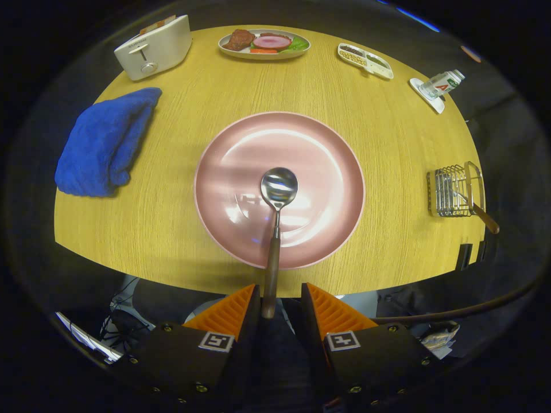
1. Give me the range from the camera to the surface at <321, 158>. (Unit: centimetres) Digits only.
23.6
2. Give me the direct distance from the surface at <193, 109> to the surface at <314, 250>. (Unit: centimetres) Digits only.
29.7
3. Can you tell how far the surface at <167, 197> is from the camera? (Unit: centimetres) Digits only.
21.5
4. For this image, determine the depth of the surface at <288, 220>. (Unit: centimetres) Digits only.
22.5
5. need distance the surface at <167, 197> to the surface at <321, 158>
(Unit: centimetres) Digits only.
21.4
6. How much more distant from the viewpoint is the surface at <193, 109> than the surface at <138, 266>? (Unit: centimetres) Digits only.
3.5
